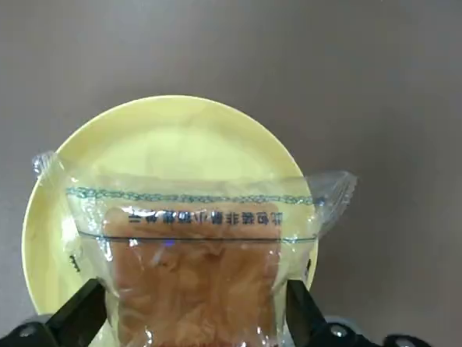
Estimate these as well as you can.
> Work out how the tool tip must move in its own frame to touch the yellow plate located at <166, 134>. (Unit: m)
Left by 0.025 meters / up by 0.078 meters / forward by 0.059 meters
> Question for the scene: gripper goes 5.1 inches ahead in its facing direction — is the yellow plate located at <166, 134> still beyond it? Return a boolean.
False
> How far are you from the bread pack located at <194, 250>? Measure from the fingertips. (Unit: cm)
3.2 centimeters
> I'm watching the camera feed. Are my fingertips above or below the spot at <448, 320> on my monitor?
Above
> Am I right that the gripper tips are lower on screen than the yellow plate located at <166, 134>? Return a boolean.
True
